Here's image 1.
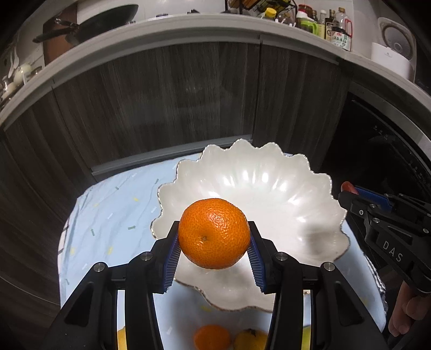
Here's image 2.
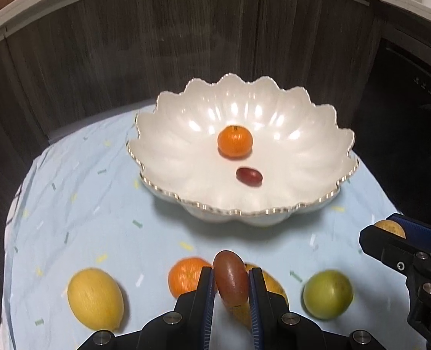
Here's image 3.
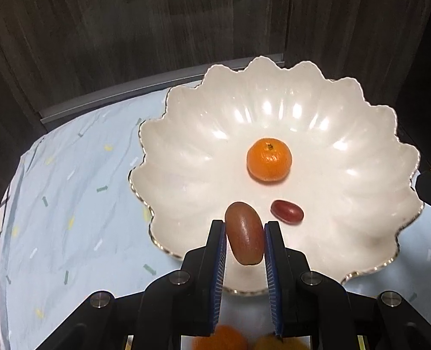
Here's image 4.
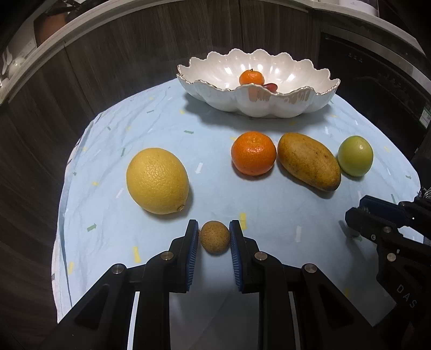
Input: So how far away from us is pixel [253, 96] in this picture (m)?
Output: 0.158 m
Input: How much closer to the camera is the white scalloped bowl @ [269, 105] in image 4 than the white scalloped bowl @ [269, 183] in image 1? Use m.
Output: 0.131 m
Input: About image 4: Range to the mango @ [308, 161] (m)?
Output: 0.132 m
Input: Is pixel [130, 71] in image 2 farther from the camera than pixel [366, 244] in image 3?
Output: yes
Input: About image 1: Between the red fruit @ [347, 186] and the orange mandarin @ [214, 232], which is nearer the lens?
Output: the orange mandarin
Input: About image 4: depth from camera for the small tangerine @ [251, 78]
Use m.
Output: 0.245 m
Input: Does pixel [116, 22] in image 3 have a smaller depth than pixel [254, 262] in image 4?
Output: no
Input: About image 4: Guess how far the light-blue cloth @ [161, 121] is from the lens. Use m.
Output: 0.245 m
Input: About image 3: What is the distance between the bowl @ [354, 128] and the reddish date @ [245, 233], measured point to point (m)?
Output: 0.238 m
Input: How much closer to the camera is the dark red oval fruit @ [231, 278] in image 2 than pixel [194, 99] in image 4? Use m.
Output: 0.174 m
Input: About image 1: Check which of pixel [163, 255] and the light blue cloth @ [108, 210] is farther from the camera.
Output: the light blue cloth @ [108, 210]
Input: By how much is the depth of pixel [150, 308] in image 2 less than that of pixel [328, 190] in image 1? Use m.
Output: 0.036 m
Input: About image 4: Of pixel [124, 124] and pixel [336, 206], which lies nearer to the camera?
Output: pixel [336, 206]
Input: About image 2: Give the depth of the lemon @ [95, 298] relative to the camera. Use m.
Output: 0.157 m
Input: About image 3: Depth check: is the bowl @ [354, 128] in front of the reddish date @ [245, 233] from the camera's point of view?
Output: no
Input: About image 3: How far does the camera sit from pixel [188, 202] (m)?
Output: 0.266 m
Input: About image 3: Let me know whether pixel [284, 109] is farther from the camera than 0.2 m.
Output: yes
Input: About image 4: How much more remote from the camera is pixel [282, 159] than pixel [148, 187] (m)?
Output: 0.035 m
